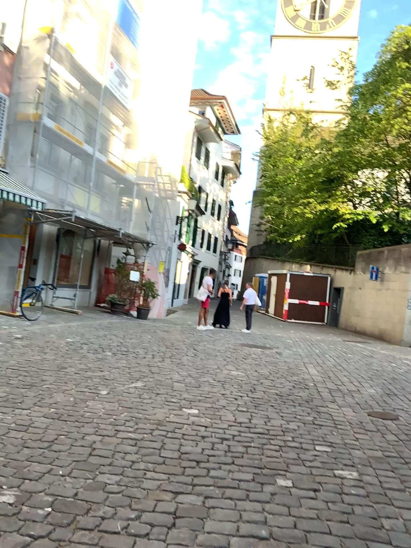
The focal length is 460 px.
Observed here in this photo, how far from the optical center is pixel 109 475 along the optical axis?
2.74 meters

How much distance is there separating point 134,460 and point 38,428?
0.93 m

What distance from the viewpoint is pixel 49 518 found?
7.27ft

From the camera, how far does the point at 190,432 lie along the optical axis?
3619 mm

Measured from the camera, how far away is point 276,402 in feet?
16.2

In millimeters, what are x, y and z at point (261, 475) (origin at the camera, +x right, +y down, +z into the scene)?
(356, 1306, 2875)

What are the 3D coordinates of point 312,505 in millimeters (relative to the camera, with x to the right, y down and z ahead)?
(607, 1335, 2568)

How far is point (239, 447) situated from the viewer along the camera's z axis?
133 inches

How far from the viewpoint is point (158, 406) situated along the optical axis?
13.8ft

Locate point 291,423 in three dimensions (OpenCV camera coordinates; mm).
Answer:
(783, 1412, 4133)

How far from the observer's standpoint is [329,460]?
10.7 feet

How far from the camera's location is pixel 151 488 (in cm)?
260

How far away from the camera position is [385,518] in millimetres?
2508

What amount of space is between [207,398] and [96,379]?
46.8 inches
